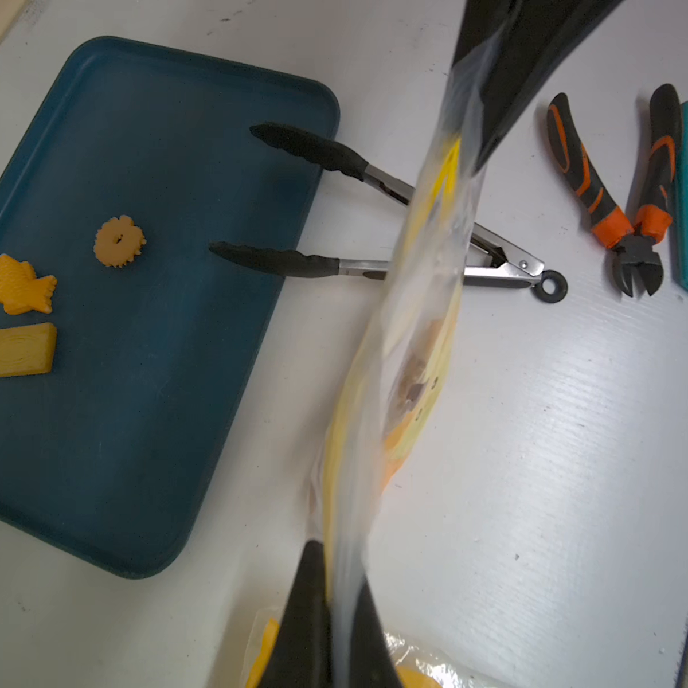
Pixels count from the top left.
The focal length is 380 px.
[INFO] the orange frilled round cookie near 121,239 measured width: 40mm
[INFO] the orange frilled round cookie near 121,239 depth value: 310mm
[INFO] camera-to-orange fish-shaped cookie near 14,288 distance: 300mm
